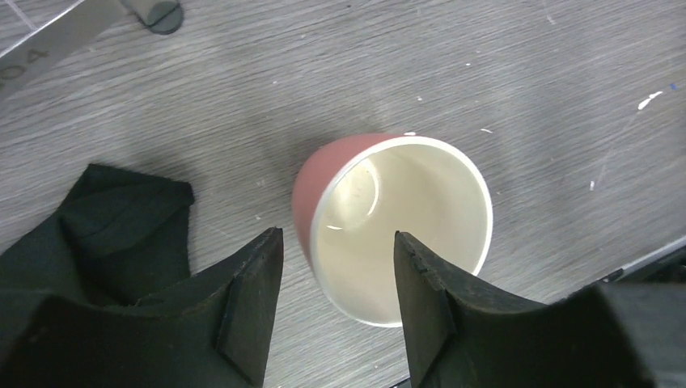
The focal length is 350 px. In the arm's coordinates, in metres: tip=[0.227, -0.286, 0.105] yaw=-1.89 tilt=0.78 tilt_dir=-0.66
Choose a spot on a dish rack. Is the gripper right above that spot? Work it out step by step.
Dish rack: pixel (53, 40)
Spot straight below the gripper: (297, 204)
Gap right in the picture ≈ -0.102 m
Gap up in the picture ≈ 0.078 m
Picture right, in the arm's axes = (cos(yaw), sin(yaw)) = (cos(-1.89), sin(-1.89)) = (-0.314, -0.949)
Picture up, in the arm's axes = (-sin(yaw), cos(yaw)) = (0.949, -0.314)
Move = gap right × picture right + gap up × picture up = -0.102 × (-0.314, -0.949) + 0.078 × (0.949, -0.314) = (0.106, 0.072) m
Goal = tip + move = (0.227, -0.286) + (0.106, 0.072) = (0.333, -0.214) m
Distance to move = √(0.106² + 0.072²) = 0.128 m
Lined up (within 0.02 m)? 0.128 ≥ 0.02, so no
